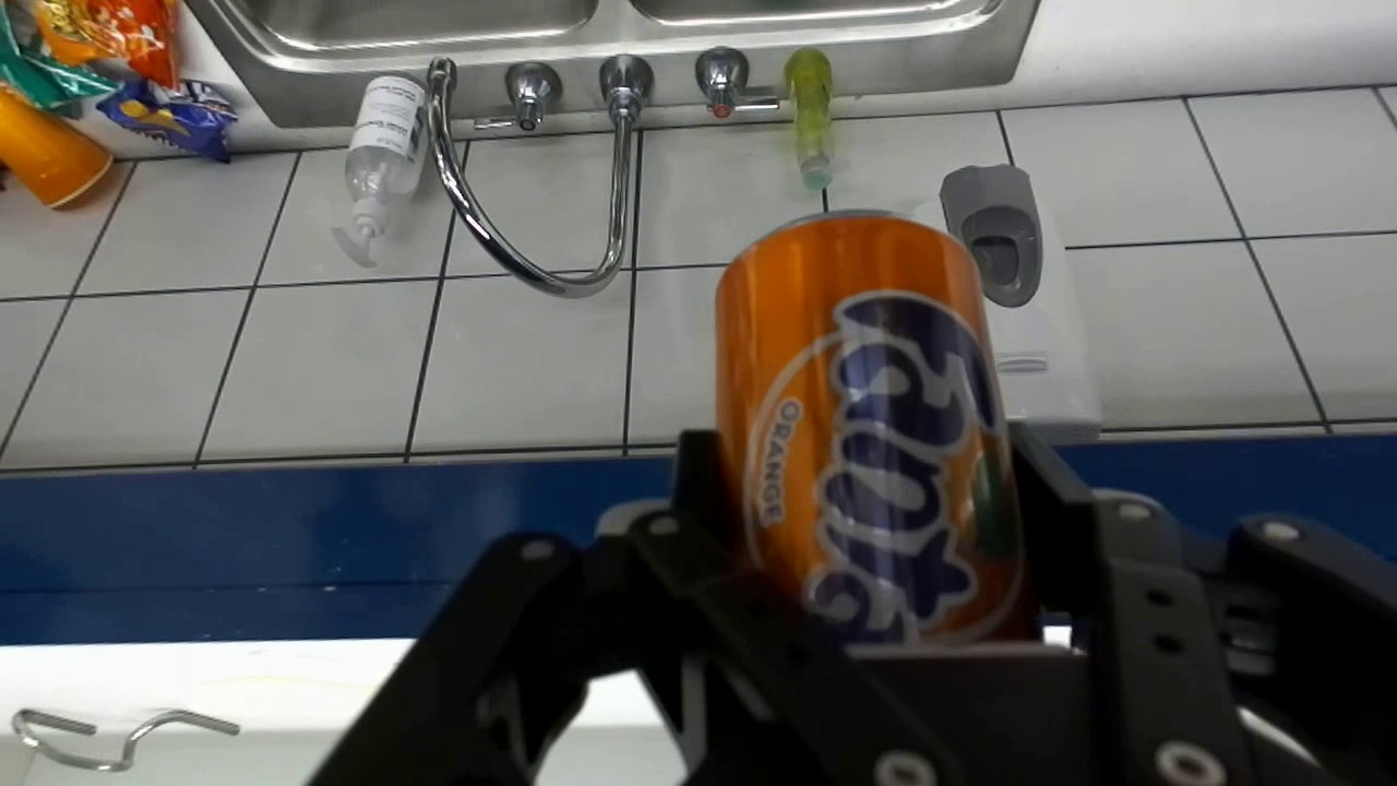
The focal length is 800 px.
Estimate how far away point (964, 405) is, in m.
0.135
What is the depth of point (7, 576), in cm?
32.9
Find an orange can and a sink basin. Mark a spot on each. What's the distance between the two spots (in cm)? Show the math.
Orange can: pixel (860, 411), depth ~ 13.2 cm
Sink basin: pixel (308, 47), depth ~ 83.9 cm
Gap across the image ~ 57.1 cm
Depth gap = 83.9 - 13.2 = 70.7 cm
Total distance = sqrt(gap across the image**2 + depth gap**2) = sqrt(57.1**2 + 70.7**2) = 90.9 cm
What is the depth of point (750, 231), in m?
0.841
